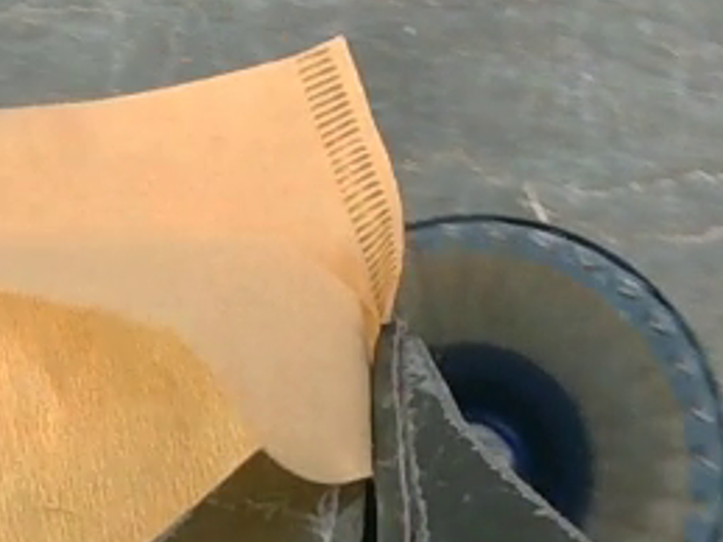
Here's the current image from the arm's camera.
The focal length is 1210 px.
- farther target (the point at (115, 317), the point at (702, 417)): point at (702, 417)
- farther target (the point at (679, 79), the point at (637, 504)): point at (679, 79)
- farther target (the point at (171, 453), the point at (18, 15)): point at (18, 15)
